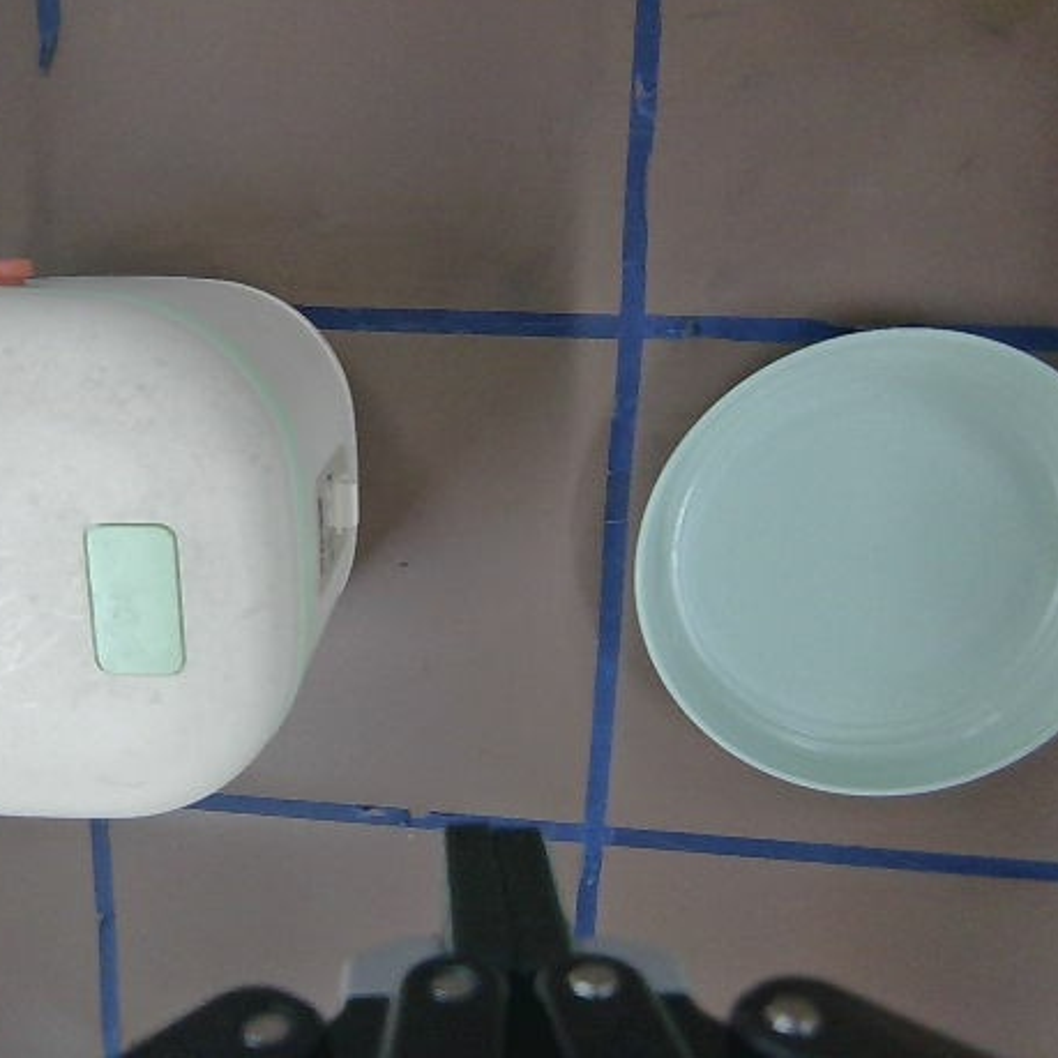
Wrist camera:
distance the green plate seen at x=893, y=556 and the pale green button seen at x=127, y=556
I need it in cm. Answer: approx 31.7 cm
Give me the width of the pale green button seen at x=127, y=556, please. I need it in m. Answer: Just about 0.026 m.
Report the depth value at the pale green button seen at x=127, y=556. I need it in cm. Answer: About 29.8 cm.
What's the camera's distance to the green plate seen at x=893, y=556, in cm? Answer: The camera is 44.7 cm from the green plate seen at x=893, y=556.
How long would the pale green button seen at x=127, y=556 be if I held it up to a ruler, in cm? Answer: I'd say 4.5 cm.
